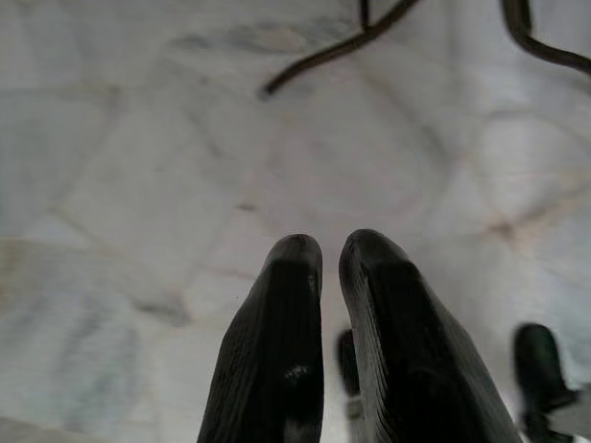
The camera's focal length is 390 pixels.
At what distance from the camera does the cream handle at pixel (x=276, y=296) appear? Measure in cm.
Cream handle not visible
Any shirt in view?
No
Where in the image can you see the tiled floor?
(x=137, y=135)
